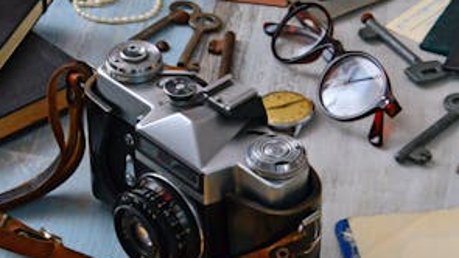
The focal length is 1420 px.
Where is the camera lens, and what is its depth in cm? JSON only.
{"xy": [157, 226], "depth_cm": 75.7}
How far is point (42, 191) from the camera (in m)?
0.854
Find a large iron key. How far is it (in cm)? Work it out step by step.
Position in the image: (406, 53)
Opposite edges: (361, 19), (441, 78)
Apparent span = sqrt((441 - 361)**2 + (78 - 19)**2) = 99 px
Real span ~ 6.5 cm
Depth = focal length * real span / apparent span = 1420 * 6.5 / 99 = 93.2 cm
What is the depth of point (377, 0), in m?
1.000
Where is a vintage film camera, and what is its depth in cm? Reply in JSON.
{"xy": [199, 174], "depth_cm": 73.5}
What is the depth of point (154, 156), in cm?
76.4
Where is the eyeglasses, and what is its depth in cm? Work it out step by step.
Position in the image: (343, 70)
Opposite edges: (285, 16), (383, 139)
Apparent span = sqrt((383 - 285)**2 + (139 - 16)**2) = 157 px
Real span ~ 10.1 cm
Depth = focal length * real span / apparent span = 1420 * 10.1 / 157 = 91.4 cm
